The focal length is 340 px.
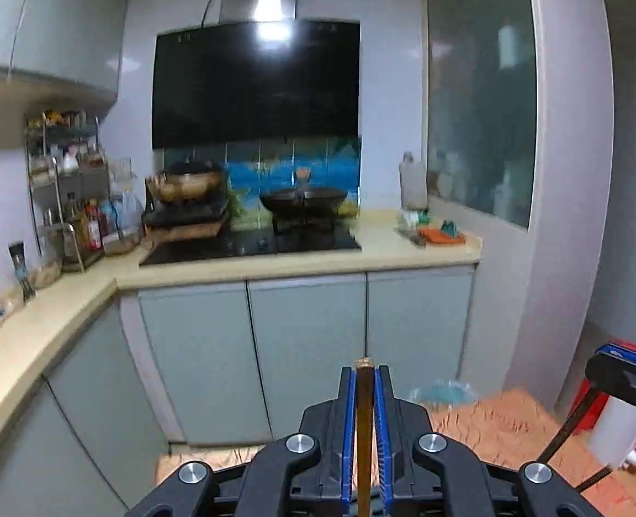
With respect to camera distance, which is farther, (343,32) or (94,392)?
(343,32)

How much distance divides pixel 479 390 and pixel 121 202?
164.4 cm

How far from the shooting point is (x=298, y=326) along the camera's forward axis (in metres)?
1.060

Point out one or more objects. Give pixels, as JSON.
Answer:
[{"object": "brown chopstick", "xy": [362, 459]}]

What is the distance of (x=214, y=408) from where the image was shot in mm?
1128

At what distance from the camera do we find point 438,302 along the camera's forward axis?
1.092 meters

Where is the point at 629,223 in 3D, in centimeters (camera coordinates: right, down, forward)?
(185.3, -28.3, 141.0)

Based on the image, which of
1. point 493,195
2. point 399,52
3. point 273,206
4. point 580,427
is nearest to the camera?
point 580,427

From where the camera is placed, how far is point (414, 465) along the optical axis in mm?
67

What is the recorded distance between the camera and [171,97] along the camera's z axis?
1.188 meters

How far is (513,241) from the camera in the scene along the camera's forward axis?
2.847ft

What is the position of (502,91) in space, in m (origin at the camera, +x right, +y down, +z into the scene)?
(0.538, -0.530, 0.838)

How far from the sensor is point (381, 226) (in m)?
1.420

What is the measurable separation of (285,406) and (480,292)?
2.634ft

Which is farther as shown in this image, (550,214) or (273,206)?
(273,206)

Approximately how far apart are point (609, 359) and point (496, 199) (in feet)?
3.204

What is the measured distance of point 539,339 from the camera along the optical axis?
2.809 feet

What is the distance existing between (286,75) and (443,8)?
2.436ft
